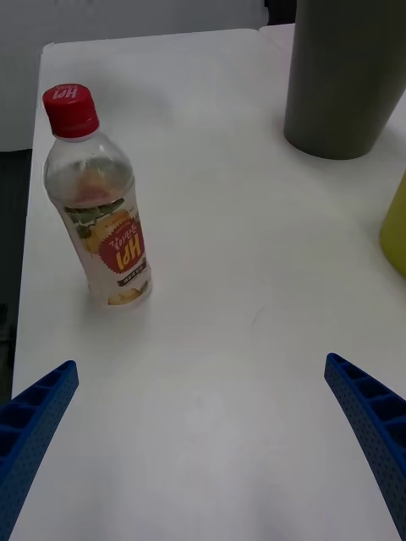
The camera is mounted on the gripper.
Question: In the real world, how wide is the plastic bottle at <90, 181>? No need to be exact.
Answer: 0.06 meters

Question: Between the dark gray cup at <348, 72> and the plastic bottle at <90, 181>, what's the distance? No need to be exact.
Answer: 0.39 meters

